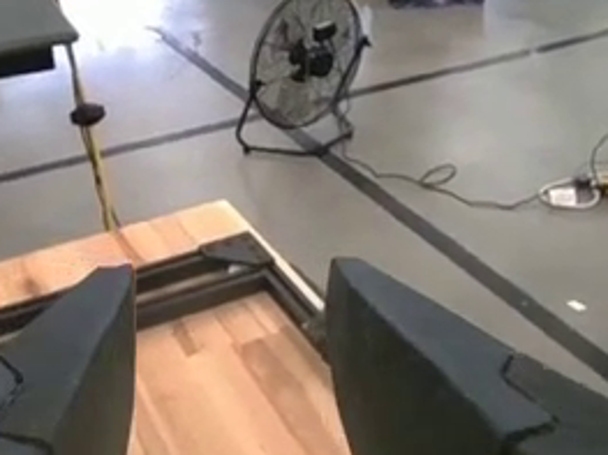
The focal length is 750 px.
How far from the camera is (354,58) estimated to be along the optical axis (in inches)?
116.00

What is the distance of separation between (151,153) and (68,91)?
0.84 metres

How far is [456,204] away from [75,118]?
5.130 feet

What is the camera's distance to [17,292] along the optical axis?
0.75 metres

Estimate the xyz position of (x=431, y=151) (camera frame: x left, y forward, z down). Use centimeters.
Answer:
(-45.3, 287.1, -28.7)

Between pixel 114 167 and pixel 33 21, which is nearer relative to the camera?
pixel 33 21

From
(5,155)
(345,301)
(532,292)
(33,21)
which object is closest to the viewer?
(345,301)

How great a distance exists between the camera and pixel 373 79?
11.379ft

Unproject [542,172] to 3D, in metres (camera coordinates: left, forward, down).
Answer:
(-0.792, 2.725, -0.197)

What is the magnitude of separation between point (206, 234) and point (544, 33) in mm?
3441

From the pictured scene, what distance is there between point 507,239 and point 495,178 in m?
0.36

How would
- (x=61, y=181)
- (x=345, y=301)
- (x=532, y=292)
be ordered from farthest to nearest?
1. (x=61, y=181)
2. (x=532, y=292)
3. (x=345, y=301)

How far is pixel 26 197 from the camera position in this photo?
2582 mm

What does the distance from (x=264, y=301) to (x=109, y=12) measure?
415.6 centimetres

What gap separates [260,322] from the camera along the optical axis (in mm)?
731

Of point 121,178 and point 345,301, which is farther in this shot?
point 121,178

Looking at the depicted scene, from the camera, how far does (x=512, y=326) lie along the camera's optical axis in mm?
2042

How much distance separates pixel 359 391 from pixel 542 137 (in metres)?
2.99

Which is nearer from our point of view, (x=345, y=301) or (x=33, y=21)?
(x=345, y=301)

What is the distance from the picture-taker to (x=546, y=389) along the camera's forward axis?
0.07 meters

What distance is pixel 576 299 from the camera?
2146 millimetres

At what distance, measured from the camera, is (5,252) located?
228.7cm

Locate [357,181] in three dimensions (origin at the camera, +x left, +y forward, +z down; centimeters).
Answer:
(-17.3, 267.8, -16.5)
